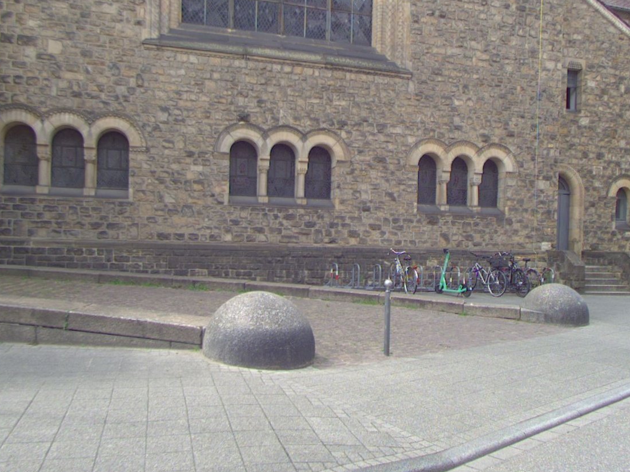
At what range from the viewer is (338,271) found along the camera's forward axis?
1403 centimetres

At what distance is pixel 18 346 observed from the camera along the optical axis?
6279 millimetres

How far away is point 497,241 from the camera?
16.6 m

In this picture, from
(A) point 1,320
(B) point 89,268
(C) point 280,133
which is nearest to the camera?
(A) point 1,320

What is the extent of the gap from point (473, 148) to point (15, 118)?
12.0 meters

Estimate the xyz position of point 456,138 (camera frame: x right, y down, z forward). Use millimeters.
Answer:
(4032, -2683, 16271)

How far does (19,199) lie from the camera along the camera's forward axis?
43.2 ft

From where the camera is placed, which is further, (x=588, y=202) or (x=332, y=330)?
(x=588, y=202)

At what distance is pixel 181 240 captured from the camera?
14.1 metres

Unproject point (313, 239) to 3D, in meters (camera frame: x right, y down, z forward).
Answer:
(-0.04, 0.09, 15.07)

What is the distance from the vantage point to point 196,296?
10758 mm

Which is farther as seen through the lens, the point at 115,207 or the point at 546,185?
the point at 546,185

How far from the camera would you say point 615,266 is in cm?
1751

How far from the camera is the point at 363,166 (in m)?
15.5

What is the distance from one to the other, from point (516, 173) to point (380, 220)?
4.53 meters

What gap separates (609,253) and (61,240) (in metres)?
15.8

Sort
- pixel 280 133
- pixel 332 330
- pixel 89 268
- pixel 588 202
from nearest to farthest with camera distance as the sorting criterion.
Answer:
pixel 332 330 → pixel 89 268 → pixel 280 133 → pixel 588 202

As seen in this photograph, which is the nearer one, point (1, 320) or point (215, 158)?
point (1, 320)

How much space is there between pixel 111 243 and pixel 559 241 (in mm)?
12847

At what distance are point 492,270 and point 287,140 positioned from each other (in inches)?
249

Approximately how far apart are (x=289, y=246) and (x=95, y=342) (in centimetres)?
851

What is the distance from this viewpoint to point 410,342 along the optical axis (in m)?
8.00

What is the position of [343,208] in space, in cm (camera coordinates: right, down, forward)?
(77, -71, 1535)
